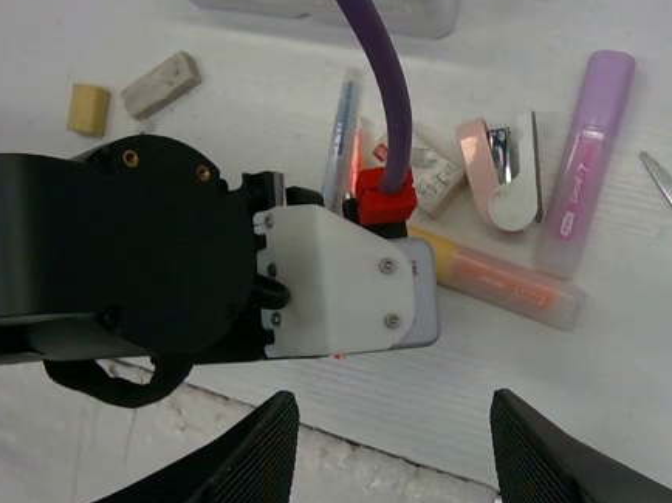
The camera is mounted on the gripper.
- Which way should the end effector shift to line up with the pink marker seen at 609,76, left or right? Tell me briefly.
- That's right.
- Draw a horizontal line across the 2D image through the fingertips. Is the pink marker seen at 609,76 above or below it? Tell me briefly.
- The pink marker seen at 609,76 appears above the fingertips in the 2D image.
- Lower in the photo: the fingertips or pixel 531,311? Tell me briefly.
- In the photo, the fingertips appear lower than pixel 531,311.
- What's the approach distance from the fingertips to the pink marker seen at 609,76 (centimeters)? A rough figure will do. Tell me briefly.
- About 21 centimetres along the axis.
